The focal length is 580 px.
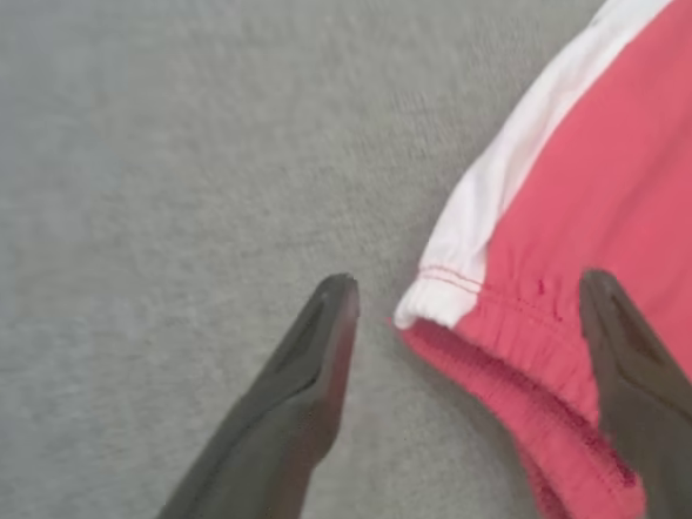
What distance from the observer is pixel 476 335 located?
0.492ft

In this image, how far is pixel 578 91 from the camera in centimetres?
19.4

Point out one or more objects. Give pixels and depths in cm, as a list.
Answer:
- garment (689, 180): 20.2 cm

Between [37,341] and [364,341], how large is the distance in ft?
0.264

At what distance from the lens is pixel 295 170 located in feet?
0.575

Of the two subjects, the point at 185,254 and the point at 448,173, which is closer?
the point at 185,254

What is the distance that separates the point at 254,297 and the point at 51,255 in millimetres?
49

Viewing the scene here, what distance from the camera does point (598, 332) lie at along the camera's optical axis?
0.085 metres

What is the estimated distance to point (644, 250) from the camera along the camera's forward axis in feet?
0.613

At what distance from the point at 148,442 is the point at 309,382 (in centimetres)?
8.6

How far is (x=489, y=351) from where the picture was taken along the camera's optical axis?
0.492 feet

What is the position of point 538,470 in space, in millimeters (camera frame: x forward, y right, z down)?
(158, 54, 61)

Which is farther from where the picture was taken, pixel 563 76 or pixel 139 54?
pixel 563 76

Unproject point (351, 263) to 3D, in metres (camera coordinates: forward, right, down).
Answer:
(0.175, 0.002, 0.001)

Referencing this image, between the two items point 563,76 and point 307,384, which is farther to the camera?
point 563,76

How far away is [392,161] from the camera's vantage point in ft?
0.606

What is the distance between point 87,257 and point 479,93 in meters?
0.132

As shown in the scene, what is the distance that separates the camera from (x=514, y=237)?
0.165m
